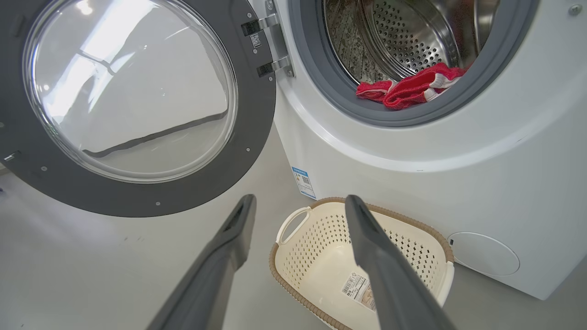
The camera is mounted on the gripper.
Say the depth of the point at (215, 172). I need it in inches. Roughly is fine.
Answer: Around 18 inches.
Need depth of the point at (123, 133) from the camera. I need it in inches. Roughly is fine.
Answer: Roughly 14 inches.
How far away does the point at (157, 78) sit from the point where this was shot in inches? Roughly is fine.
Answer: The depth is 14 inches.
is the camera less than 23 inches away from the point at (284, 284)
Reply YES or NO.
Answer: YES
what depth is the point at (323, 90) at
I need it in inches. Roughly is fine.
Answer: I'd estimate 17 inches.
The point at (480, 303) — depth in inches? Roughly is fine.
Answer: It's 15 inches away.
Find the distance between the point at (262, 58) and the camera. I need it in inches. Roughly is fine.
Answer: Maybe 16 inches.
